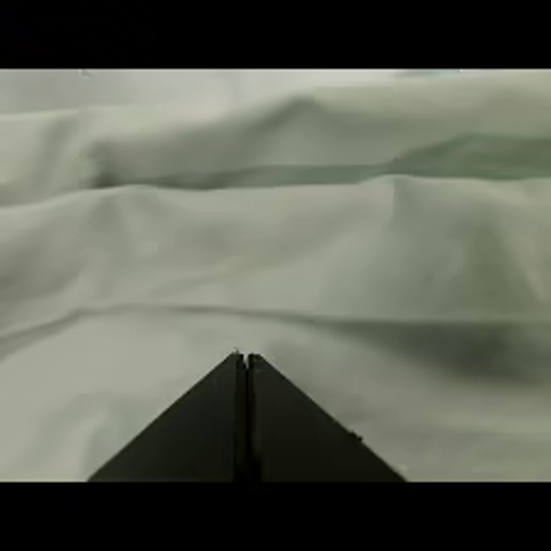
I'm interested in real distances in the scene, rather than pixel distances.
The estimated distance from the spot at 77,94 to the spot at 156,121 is 3.1 cm.
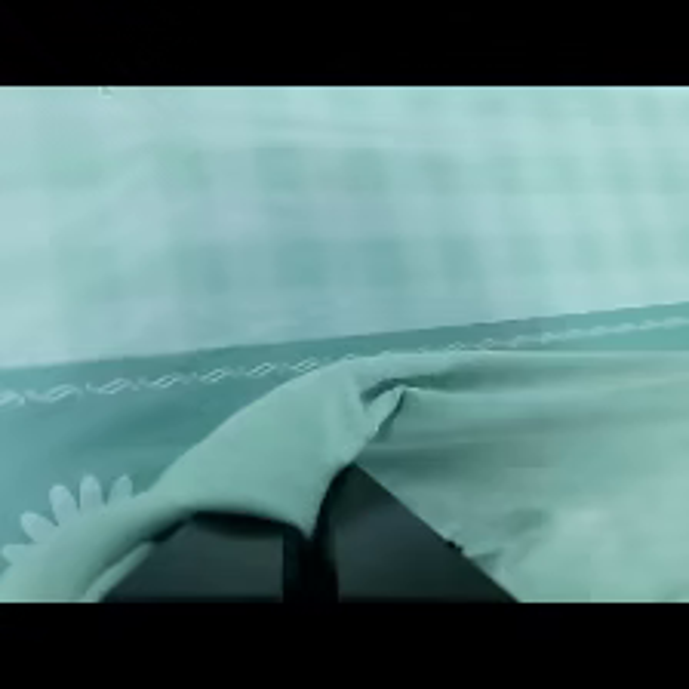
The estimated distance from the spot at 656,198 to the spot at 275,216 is 43.4 cm.
